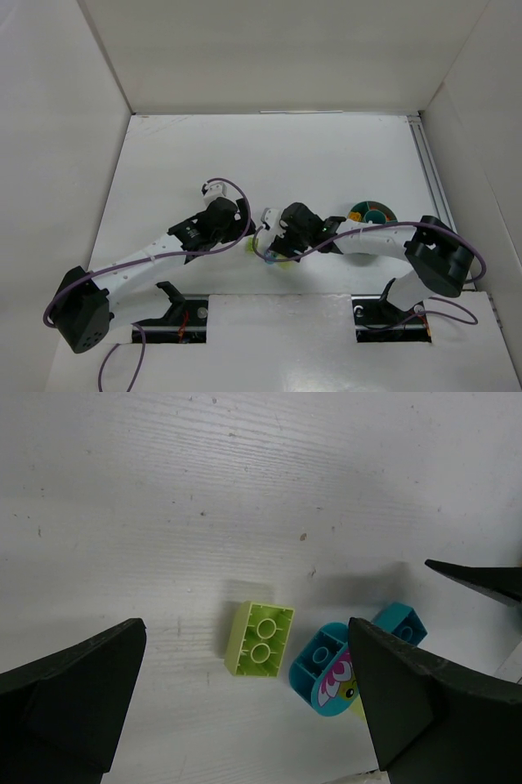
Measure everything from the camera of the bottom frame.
Find the depth of the surface at <331, 565>.
A) 14.3 centimeters B) 24.7 centimeters
B)
Give the 3D distance separating the lime green brick at <259, 638> and the small teal square brick at <401, 625>.
A) 5.5 centimeters B) 12.0 centimeters C) 1.2 centimeters D) 2.6 centimeters
B)
How far into the scene is the small teal square brick at <401, 625>, counting from the camera?
A) 26.3 centimeters B) 52.2 centimeters
A)
How far away from the viewer does the surface at <464, 430> sit?
A) 46.4 centimeters B) 16.0 centimeters C) 27.3 centimeters D) 79.0 centimeters
C)
please estimate depth for the lime green brick at <259, 638>
A) 38.8 centimeters B) 21.4 centimeters
B)
